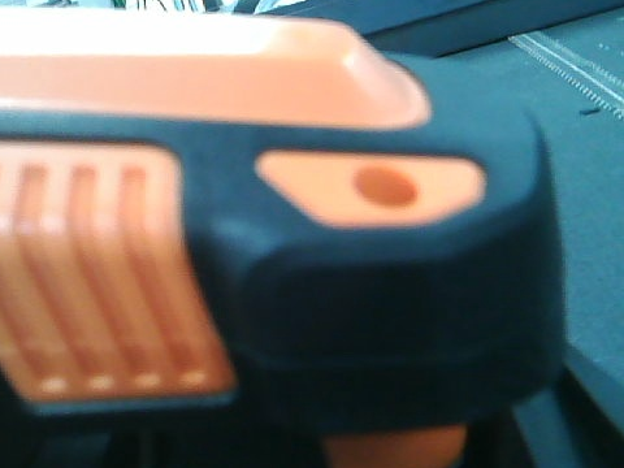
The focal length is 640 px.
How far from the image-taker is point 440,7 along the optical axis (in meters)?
0.629

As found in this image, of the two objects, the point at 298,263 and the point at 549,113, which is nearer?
the point at 298,263

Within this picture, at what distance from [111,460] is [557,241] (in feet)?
0.213

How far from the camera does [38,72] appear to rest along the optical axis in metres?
0.063

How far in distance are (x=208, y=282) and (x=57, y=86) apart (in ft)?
0.083

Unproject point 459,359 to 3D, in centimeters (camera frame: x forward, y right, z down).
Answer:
(5.9, 1.3, 1.1)

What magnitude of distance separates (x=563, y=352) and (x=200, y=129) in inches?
1.72

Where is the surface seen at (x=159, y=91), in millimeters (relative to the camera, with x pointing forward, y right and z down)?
(63, -15, -14)

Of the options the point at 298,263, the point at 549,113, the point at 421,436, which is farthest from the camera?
the point at 549,113

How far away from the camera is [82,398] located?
0.205 ft

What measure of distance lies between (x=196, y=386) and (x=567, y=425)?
1.96 inches

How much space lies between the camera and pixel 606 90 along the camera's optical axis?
1.523 ft

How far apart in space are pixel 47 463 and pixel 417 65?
0.071 meters

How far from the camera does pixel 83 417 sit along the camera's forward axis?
0.063m

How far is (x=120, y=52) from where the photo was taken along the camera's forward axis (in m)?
0.066

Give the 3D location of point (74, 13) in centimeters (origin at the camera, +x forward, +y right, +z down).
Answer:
(7.8, -2.9, -2.7)

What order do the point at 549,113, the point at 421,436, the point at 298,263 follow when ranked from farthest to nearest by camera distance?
the point at 549,113
the point at 421,436
the point at 298,263

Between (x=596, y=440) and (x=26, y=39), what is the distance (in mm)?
81

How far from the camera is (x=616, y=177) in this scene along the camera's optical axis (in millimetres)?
360

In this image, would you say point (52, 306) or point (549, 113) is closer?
point (52, 306)

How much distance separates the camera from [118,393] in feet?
0.204

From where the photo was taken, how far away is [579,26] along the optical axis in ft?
2.034
